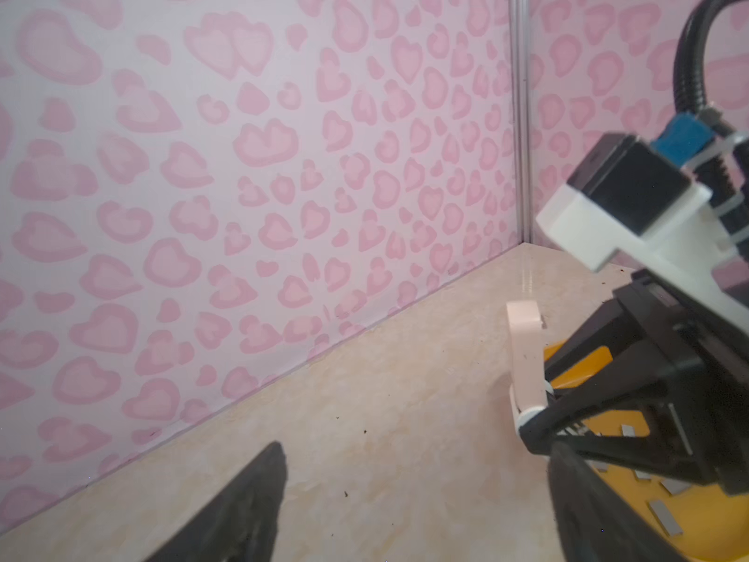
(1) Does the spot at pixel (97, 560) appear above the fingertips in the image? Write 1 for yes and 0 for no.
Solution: 0.
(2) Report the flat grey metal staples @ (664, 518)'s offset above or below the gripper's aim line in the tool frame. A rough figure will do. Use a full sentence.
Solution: In the wrist view, the vertical jog that puts the tool tip in line with the flat grey metal staples @ (664, 518) is 230 mm down.
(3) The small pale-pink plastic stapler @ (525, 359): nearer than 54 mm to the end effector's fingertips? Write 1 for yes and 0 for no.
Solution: 0
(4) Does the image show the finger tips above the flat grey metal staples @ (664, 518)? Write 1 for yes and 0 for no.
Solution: 1.
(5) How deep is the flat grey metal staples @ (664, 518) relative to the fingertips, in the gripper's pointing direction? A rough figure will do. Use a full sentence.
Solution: The axial distance from the jaws to the flat grey metal staples @ (664, 518) is 105 mm.
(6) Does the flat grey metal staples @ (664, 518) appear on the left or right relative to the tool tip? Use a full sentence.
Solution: Relative to the end effector, the flat grey metal staples @ (664, 518) falls on the right.
